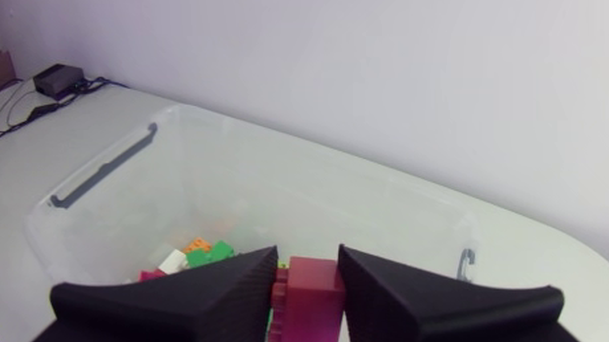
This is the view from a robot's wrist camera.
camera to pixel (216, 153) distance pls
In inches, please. 10.5
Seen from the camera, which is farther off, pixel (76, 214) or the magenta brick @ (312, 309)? pixel (76, 214)
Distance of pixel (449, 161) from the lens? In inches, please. 18.2
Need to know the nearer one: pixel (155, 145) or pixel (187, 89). pixel (155, 145)
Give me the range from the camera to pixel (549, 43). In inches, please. 11.1
